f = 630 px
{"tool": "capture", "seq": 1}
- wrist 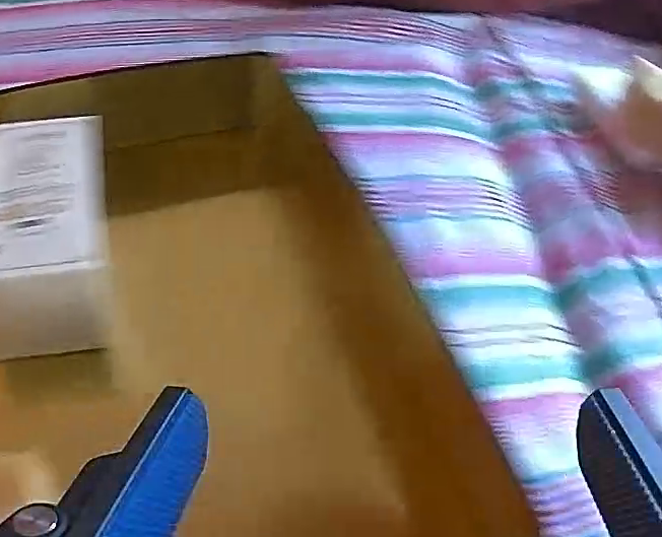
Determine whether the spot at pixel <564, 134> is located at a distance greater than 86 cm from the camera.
No.
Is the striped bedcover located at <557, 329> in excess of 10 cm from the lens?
Yes.
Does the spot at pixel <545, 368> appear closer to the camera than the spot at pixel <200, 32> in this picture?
Yes.
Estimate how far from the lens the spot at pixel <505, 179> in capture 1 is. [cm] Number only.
36.9
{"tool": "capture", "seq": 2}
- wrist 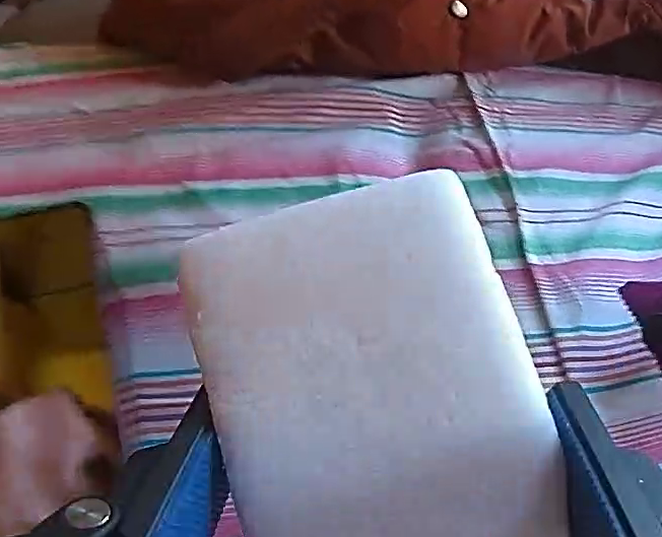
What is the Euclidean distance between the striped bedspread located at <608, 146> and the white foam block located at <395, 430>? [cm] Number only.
32.4
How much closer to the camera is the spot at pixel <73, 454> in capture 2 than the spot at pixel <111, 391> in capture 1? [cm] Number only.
6.6
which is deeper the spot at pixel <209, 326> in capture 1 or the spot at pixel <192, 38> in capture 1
spot at pixel <192, 38> in capture 1
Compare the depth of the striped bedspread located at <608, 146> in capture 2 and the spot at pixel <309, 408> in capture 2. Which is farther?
striped bedspread located at <608, 146> in capture 2
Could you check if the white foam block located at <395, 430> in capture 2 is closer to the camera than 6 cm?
No.
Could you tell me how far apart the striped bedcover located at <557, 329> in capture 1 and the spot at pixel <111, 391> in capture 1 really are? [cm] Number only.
21.0
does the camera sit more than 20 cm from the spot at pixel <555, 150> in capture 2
Yes.
